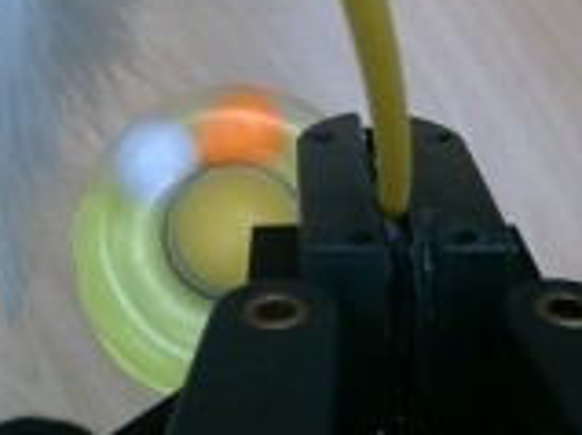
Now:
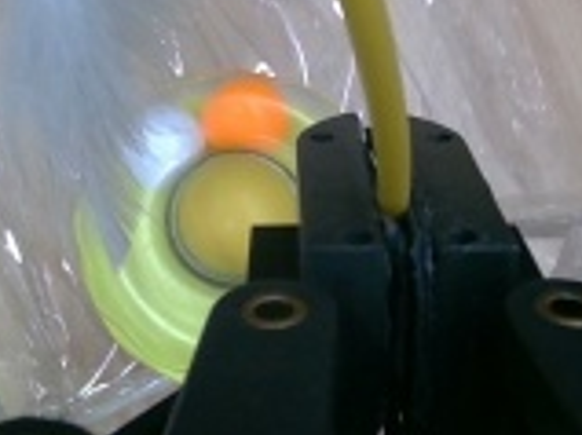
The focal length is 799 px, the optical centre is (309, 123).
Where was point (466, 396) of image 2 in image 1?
on the gripper
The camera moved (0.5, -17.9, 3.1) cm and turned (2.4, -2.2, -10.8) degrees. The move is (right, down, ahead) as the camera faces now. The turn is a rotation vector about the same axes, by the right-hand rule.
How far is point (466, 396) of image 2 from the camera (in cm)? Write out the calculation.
Match in image 1: it moves with the camera, so can't triangulate
Depth by eye ≈ 8.2 cm
